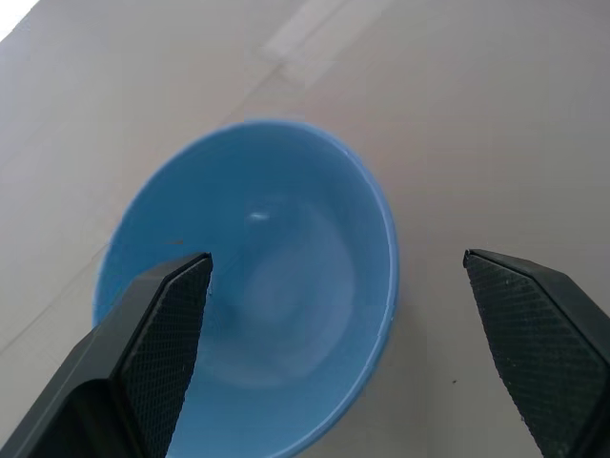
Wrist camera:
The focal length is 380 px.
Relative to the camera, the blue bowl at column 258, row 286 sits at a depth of 19.5cm.
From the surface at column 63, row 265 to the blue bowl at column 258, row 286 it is 19.2cm.
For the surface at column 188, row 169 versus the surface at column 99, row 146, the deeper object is the surface at column 99, row 146.
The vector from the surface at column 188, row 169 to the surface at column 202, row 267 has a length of 10.4cm.
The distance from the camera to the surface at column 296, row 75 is 27.2cm.
